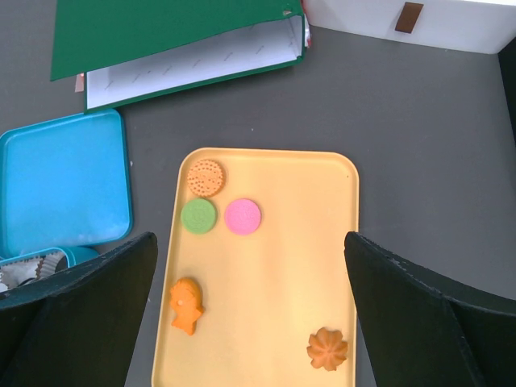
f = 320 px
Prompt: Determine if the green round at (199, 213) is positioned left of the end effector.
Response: Yes.

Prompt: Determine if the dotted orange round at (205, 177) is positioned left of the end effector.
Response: Yes.

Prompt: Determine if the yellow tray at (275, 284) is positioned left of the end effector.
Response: No.

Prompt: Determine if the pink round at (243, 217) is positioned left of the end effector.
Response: Yes.

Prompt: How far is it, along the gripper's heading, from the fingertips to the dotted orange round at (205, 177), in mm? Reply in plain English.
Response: Along the gripper's pointing direction, the dotted orange round at (205, 177) lies ahead of the fingertips by 192 mm.

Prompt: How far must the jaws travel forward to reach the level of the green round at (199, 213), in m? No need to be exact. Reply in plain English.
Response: The axial distance from the jaws to the green round at (199, 213) is 0.15 m.

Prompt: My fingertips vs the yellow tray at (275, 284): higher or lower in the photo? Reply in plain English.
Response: In the photo, the fingertips appear higher than the yellow tray at (275, 284).

